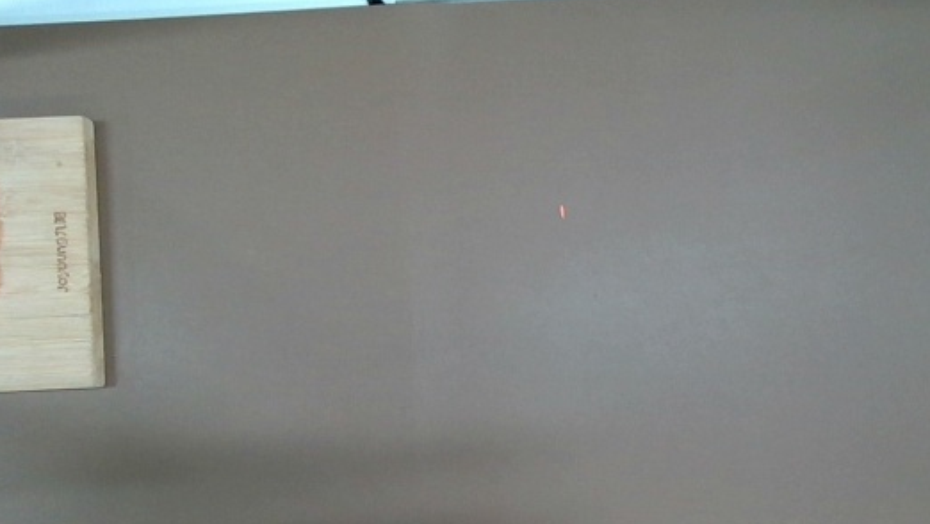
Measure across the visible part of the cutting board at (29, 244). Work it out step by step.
Physical size ≈ 23.5 cm
Edge pixels: (24, 118), (35, 388)
Size in the image = sqrt((35 - 24)^2 + (388 - 118)^2) = 270 px
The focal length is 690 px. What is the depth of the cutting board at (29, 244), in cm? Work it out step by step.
Depth = focal length * physical size / size in the image = 690 * 23.5 / 270 = 60.1 cm
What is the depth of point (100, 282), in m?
0.604
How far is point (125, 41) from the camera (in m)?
0.607
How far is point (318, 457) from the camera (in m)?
0.612
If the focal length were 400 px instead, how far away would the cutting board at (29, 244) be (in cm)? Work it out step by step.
Depth = focal length * physical size / size in the image = 400 * 23.5 / 270 = 34.8 cm
